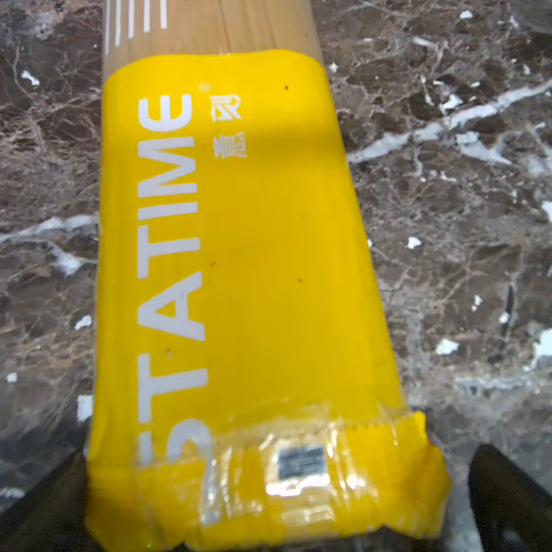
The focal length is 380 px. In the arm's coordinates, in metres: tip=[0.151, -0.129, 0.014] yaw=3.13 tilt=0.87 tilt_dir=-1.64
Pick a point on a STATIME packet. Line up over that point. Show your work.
STATIME packet: pixel (260, 439)
Going straight down, the gripper lands at: (278, 468)
Error right in the image ≈ -0.005 m
Error up in the image ≈ 0.006 m
Image right, in the arm's axes = (cos(yaw), sin(yaw)) = (cos(3.13), sin(3.13)) = (-1.000, 0.012)
Image up, in the arm's axes = (-sin(yaw), cos(yaw)) = (-0.012, -1.000)
Move = error right · image right + error up · image up = -0.005 · (-1.000, 0.012) + 0.006 · (-0.012, -1.000) = (0.005, -0.006) m
New position = tip + move = (0.151, -0.129) + (0.005, -0.006) = (0.156, -0.135) m
Length of the move = √(0.005² + (-0.006)²) = 0.008 m
Lined up already (within 0.02 m)? 0.008 < 0.02, so yes
